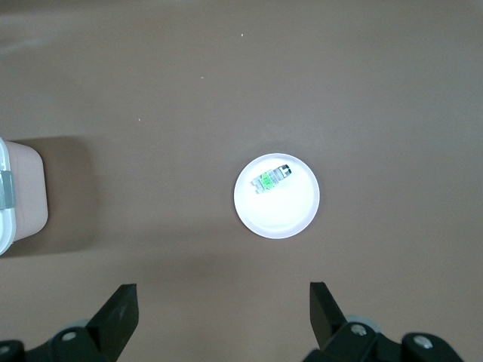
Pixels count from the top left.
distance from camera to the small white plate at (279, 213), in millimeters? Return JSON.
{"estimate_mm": 642}
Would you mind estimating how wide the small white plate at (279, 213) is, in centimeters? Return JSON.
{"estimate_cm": 18.4}
